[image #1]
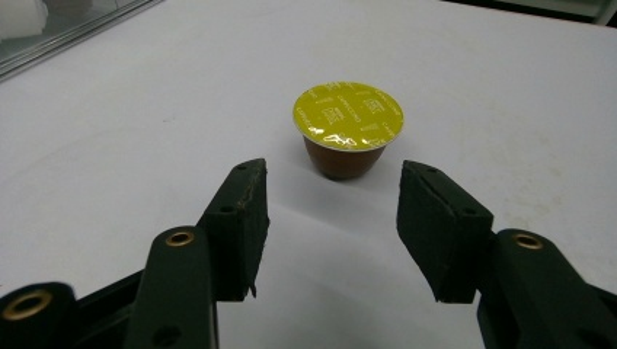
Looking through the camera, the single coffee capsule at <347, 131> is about 142mm away.
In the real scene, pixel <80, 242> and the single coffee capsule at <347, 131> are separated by 134mm, point to point.
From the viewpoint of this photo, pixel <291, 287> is 135mm away.
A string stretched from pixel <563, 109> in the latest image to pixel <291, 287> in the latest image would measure 223mm.
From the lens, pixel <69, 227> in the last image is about 152mm away.
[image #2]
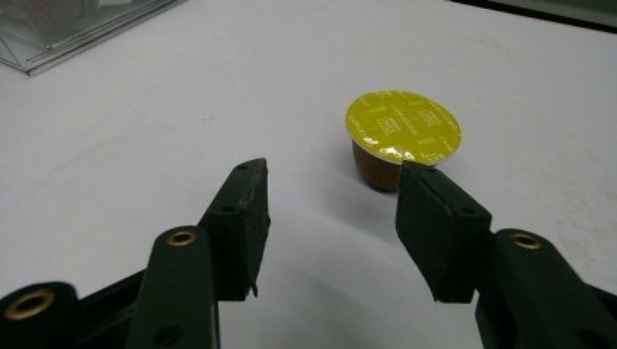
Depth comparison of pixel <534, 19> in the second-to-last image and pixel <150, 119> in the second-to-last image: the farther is pixel <534, 19> in the second-to-last image.
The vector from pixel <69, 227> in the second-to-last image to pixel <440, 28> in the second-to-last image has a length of 326mm.
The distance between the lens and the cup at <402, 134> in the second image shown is 140mm.
